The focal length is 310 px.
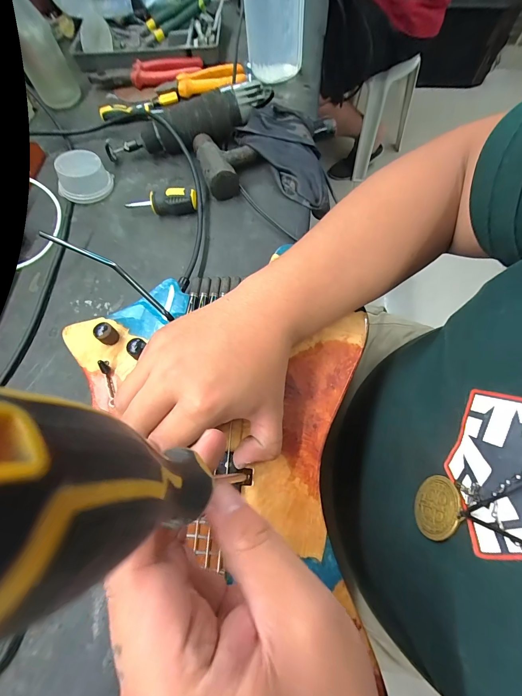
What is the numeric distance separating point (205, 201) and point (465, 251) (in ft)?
1.08

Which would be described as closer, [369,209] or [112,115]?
[369,209]

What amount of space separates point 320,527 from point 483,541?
0.346ft

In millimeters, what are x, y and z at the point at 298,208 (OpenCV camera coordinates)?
(51, -190, 423)

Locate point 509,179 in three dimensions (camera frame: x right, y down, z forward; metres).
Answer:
(0.190, -0.129, 0.237)

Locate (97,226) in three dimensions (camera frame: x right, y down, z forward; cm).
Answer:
(-22.6, -16.8, 42.8)

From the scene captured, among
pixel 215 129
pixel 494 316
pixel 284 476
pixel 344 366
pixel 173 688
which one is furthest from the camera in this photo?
pixel 215 129

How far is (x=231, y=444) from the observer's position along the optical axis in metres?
0.27

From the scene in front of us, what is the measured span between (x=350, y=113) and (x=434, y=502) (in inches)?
56.81

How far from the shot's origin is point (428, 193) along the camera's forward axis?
0.871 ft

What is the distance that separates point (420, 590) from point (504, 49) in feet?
8.27

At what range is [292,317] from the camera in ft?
0.80

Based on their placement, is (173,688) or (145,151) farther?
(145,151)

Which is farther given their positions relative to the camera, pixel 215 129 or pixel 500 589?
pixel 215 129

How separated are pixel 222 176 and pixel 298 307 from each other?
0.26 meters

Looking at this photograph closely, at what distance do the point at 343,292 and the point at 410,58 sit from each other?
1389 millimetres

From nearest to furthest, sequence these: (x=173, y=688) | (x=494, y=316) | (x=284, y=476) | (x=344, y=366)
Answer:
(x=173, y=688) → (x=494, y=316) → (x=284, y=476) → (x=344, y=366)

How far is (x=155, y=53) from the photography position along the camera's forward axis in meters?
0.56

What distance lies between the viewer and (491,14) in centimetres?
151.9

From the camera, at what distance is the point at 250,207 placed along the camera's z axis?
42.5 centimetres

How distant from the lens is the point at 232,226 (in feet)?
1.37

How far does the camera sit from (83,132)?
0.51 metres

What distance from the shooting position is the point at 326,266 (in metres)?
0.25
